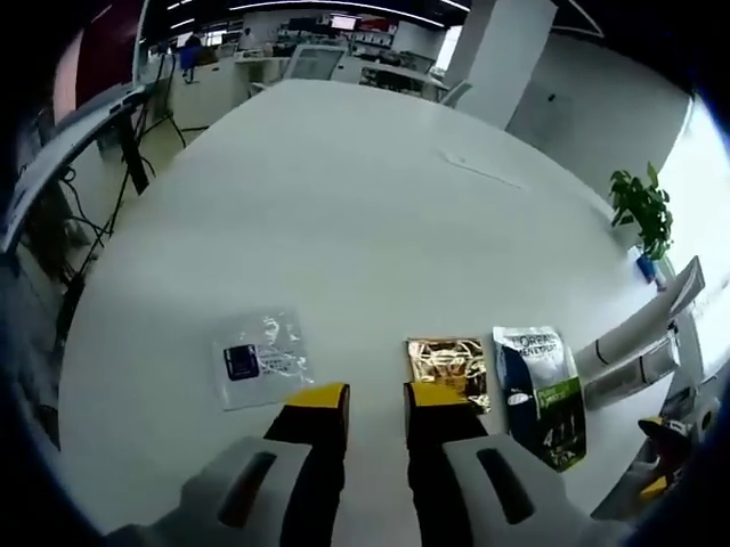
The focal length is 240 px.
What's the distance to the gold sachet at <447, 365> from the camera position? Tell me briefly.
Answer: About 16.3cm.
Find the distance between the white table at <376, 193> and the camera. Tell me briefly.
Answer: 26.9cm, roughly.
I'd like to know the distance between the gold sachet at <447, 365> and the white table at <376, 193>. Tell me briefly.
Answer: Looks like 19.9cm.
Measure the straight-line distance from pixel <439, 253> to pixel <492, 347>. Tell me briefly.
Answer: Estimated: 10.3cm.
